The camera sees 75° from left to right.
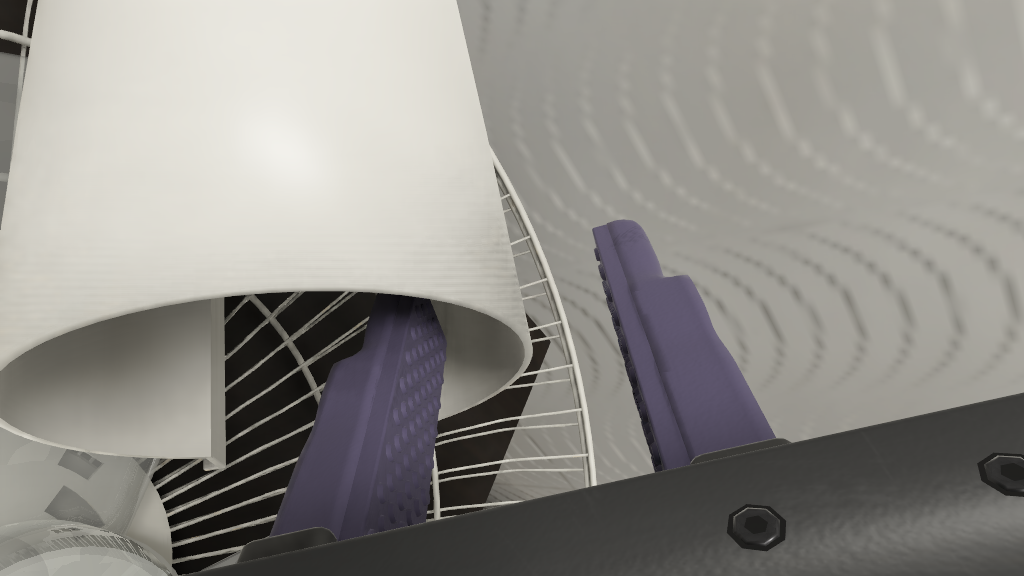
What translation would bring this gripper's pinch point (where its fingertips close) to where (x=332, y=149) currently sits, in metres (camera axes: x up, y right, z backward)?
(0.024, -0.032, 0.038)

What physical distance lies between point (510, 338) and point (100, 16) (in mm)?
108

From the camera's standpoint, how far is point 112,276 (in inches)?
3.95

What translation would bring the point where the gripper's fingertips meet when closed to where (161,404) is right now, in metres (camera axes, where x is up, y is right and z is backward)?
(-0.031, -0.095, -0.026)

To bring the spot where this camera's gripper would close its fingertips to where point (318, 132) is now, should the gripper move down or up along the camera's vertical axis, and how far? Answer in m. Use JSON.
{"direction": "up", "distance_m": 0.027}

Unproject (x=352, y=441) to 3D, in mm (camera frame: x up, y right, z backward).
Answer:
(-24, -25, -102)

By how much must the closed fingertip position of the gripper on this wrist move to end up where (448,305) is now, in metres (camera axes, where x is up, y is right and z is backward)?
(-0.005, -0.020, -0.045)

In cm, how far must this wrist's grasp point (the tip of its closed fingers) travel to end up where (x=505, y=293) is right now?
2.0

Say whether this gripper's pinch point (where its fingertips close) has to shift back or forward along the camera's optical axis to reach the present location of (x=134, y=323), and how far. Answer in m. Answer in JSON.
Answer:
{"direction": "forward", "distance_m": 0.027}

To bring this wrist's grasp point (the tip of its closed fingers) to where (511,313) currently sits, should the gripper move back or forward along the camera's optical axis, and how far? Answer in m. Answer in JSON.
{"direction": "back", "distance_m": 0.020}

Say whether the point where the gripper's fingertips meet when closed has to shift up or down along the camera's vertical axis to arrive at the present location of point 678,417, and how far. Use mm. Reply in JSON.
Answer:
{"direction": "down", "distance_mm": 17}

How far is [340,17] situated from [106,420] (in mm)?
113

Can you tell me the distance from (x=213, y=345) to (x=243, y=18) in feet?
0.36

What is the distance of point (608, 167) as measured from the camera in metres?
0.40

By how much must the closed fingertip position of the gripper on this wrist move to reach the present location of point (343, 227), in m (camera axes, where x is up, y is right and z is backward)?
(0.010, -0.029, 0.044)

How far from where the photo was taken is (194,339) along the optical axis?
0.19 meters

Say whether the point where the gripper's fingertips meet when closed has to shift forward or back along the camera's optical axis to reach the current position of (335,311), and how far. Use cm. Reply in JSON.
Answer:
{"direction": "forward", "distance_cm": 12.8}

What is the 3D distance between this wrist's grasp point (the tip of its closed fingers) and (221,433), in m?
0.11

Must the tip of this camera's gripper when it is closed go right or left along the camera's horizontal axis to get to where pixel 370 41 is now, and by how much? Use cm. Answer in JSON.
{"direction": "left", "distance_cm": 2.9}

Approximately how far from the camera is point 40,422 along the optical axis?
144 mm
